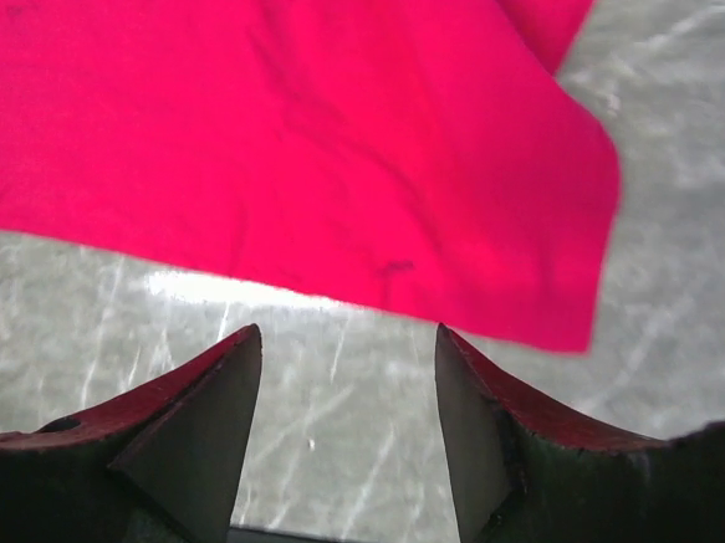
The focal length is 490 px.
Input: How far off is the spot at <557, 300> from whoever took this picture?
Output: The spot at <557, 300> has a depth from the camera of 26.3 cm.
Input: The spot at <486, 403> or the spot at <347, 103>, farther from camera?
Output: Out of the spot at <486, 403> and the spot at <347, 103>, the one further from the camera is the spot at <347, 103>.
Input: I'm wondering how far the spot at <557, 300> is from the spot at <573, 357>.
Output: The distance of the spot at <573, 357> from the spot at <557, 300> is about 3.5 cm.
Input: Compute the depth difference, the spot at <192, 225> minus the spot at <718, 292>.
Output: In this image, the spot at <192, 225> is behind the spot at <718, 292> by roughly 4.8 cm.
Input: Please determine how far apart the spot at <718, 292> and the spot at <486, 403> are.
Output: The Euclidean distance from the spot at <718, 292> to the spot at <486, 403> measures 22.8 cm.
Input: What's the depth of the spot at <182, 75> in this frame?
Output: The scene depth at the spot at <182, 75> is 27.6 cm.
